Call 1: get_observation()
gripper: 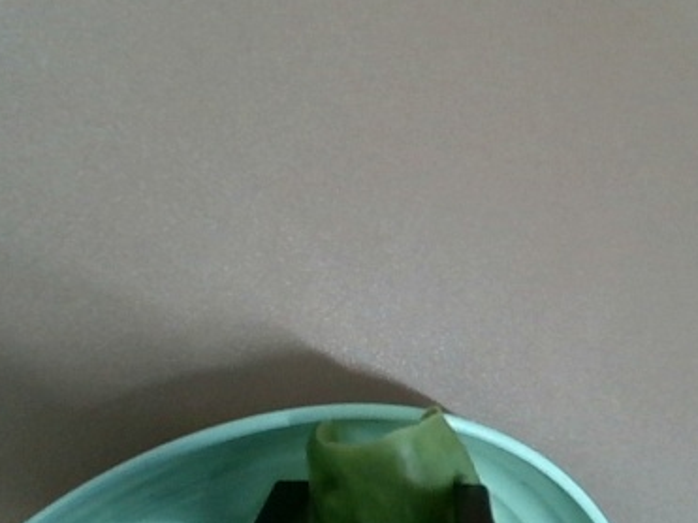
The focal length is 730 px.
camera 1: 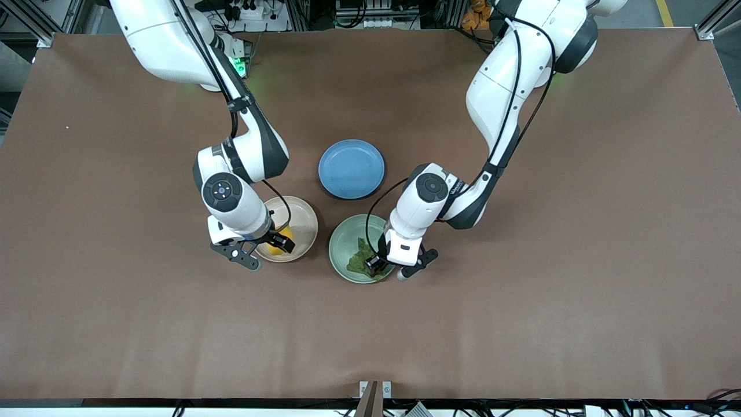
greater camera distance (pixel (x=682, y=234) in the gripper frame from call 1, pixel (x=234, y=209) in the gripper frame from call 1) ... pixel (x=682, y=234) in the gripper frame from call 1
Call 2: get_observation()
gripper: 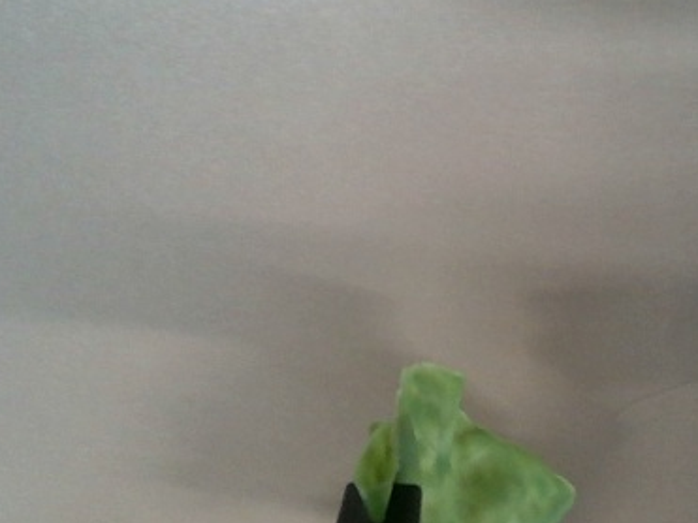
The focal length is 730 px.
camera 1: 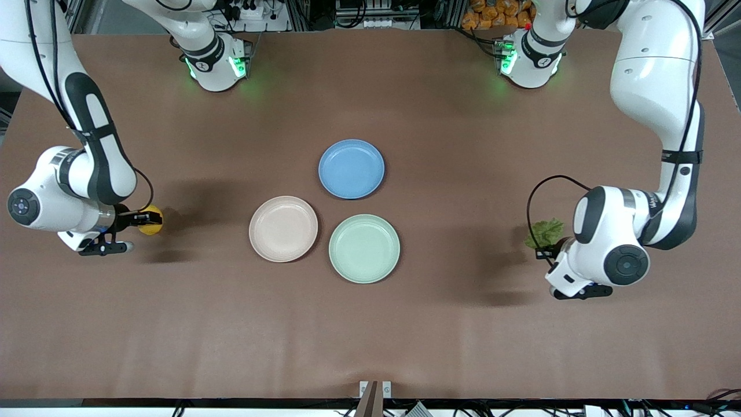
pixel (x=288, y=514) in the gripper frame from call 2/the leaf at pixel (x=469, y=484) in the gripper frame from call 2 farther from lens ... pixel (x=288, y=514) in the gripper frame from call 2
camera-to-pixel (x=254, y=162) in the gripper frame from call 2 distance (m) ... 0.222
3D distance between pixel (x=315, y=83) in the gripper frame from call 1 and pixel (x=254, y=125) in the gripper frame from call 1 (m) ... 0.018
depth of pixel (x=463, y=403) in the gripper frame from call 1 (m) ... 0.192
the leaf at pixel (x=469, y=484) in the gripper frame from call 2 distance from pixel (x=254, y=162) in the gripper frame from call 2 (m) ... 0.112
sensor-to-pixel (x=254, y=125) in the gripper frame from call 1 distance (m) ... 0.169
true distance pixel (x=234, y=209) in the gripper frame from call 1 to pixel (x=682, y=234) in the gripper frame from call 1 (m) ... 0.137
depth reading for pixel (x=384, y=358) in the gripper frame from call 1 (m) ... 0.183
